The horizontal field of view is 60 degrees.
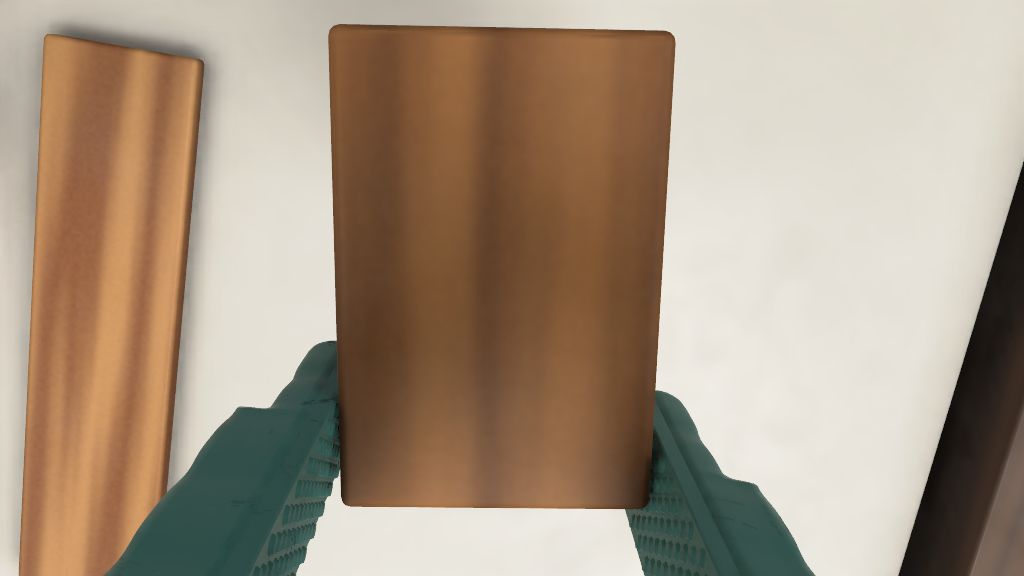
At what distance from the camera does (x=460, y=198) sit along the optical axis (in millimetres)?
157

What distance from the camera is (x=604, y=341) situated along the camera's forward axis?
0.164 m

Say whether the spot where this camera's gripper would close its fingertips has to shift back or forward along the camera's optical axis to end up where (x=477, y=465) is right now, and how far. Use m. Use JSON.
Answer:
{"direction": "back", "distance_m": 0.037}

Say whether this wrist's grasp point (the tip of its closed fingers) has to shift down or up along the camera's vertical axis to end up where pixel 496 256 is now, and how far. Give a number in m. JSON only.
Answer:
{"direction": "up", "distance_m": 0.035}

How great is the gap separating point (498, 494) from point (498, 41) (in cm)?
8.4

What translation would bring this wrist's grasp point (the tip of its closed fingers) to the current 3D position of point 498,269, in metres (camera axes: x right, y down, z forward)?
(0.002, -0.033, -0.046)

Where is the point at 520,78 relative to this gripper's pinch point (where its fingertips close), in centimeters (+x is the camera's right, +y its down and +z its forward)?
(0.6, -6.6, -5.3)

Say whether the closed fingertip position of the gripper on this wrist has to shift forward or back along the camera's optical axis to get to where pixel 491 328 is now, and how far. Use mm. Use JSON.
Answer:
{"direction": "back", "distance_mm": 43}

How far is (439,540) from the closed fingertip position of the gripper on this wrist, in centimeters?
18.7

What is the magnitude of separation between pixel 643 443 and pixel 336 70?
0.088 meters

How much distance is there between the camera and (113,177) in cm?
32.7

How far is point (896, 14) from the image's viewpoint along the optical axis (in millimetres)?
327

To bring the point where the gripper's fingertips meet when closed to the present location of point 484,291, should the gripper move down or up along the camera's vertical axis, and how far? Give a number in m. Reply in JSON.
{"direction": "up", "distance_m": 0.029}

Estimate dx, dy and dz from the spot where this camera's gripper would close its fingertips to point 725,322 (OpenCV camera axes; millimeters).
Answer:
(90, -16, 148)

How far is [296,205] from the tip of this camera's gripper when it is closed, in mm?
167

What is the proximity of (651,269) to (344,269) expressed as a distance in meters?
0.056

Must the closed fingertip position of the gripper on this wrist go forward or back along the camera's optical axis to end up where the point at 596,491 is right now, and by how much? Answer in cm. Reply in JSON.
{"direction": "back", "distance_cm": 3.6}

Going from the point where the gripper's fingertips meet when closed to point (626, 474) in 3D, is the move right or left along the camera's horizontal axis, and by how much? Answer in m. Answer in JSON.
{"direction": "right", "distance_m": 0.027}

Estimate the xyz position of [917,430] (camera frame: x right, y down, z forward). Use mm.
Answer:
(168, 59, 366)

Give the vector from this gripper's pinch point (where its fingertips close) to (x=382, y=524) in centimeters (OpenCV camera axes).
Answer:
(-5.0, 7.0, 16.6)
